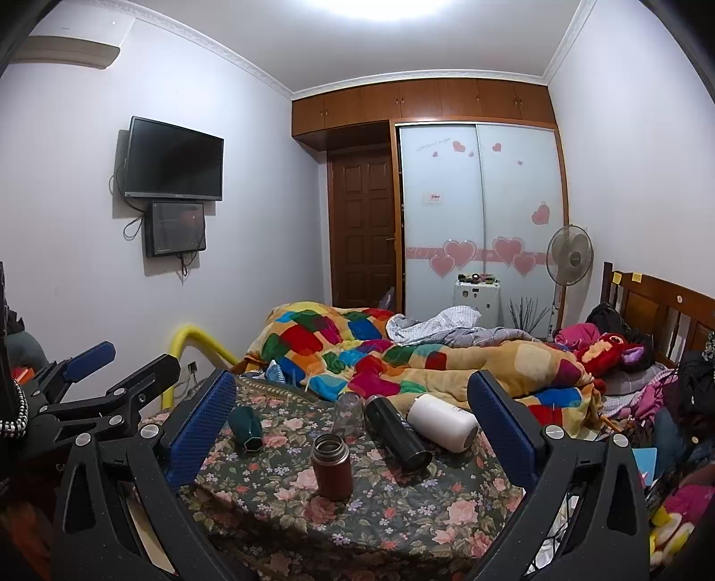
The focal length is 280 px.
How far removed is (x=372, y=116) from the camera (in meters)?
2.185

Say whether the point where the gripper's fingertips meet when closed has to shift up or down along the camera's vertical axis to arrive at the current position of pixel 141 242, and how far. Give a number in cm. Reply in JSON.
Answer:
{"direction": "up", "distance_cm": 32.0}

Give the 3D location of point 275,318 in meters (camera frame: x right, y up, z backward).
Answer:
(-0.352, -0.112, -1.313)

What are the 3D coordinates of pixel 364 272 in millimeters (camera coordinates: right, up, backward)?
(184, 266, -3201)

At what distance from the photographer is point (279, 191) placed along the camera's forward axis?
240.0cm

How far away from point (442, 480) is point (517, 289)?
214.4 centimetres

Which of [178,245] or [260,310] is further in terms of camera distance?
[260,310]

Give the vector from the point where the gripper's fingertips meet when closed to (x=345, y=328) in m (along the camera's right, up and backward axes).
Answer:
(-0.015, -0.119, -1.177)

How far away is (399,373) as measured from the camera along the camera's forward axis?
958mm

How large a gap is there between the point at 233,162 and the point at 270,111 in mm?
804

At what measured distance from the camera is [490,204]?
2.038 metres

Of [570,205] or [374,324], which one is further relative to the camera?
[570,205]

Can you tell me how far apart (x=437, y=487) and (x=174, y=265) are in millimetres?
1620

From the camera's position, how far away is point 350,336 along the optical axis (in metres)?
1.284

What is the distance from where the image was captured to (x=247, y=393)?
2.944 ft

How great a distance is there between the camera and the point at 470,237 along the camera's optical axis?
2162mm

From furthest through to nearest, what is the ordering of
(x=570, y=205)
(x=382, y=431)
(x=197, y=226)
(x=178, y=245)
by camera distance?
(x=570, y=205)
(x=197, y=226)
(x=178, y=245)
(x=382, y=431)

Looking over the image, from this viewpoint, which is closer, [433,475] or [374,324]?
[433,475]

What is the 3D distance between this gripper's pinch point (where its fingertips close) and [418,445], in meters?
0.393

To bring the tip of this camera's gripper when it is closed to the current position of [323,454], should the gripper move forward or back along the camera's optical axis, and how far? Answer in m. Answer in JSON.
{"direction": "forward", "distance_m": 0.225}

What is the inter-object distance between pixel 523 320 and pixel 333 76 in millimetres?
2845

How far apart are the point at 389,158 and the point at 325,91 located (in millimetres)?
1047

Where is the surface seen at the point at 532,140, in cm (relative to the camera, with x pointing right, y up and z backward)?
(162.2, 136.9, -175.0)

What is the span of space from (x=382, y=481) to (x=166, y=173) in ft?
5.398

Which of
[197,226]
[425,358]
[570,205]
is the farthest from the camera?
[570,205]

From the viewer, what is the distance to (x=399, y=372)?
0.962 m

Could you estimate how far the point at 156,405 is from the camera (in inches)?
47.63
